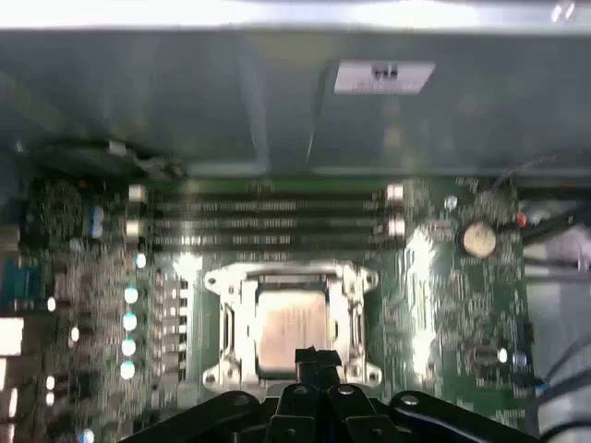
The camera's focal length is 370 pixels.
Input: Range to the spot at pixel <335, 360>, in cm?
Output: The depth is 14.7 cm.
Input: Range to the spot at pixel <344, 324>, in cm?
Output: The depth is 20.9 cm.
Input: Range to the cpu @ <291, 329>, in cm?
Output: The depth is 20.7 cm.
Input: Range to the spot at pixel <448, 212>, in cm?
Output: The depth is 21.9 cm.
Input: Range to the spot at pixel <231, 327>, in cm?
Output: The depth is 20.9 cm.
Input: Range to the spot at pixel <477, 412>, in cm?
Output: The depth is 21.5 cm.
